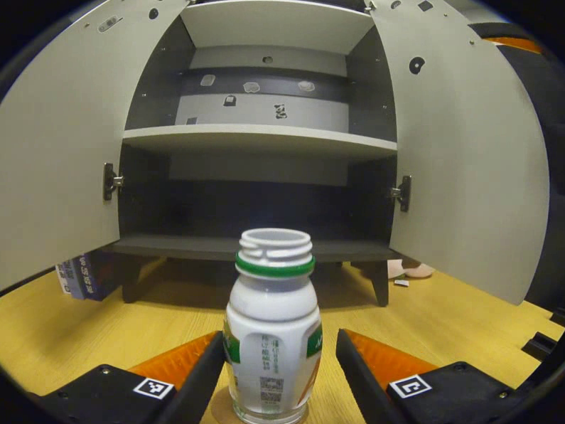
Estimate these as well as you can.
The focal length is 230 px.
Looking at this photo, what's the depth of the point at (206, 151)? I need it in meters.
About 0.471 meters.
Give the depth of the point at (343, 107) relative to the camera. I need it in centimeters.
About 58.9 centimeters.
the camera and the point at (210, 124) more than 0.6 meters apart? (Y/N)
N.
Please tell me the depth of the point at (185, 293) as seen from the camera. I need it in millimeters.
About 404 millimeters.
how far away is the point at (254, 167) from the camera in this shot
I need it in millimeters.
About 563 millimeters.
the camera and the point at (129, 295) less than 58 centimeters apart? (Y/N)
Y.
